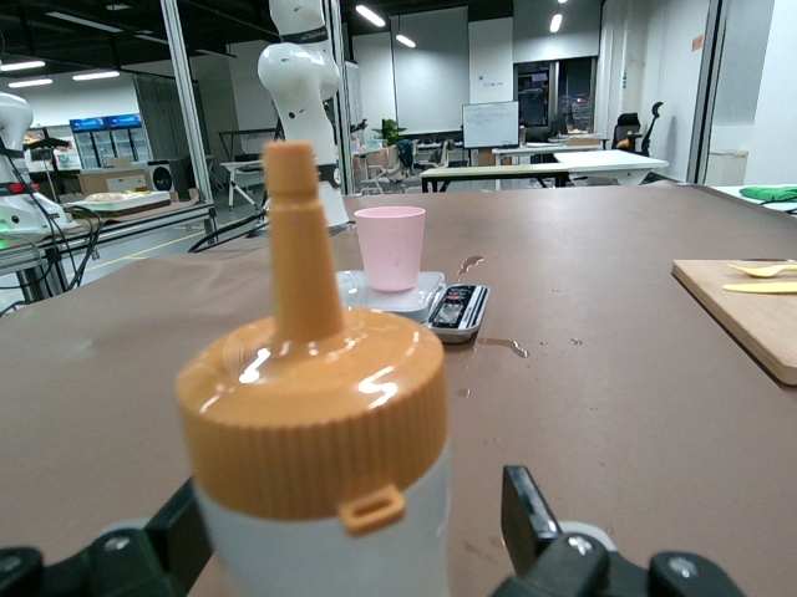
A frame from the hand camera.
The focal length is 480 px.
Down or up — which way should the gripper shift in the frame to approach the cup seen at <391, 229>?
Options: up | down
up

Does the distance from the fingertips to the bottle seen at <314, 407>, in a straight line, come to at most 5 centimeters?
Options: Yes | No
No

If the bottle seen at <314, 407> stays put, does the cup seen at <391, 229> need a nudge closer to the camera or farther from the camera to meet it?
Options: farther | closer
closer

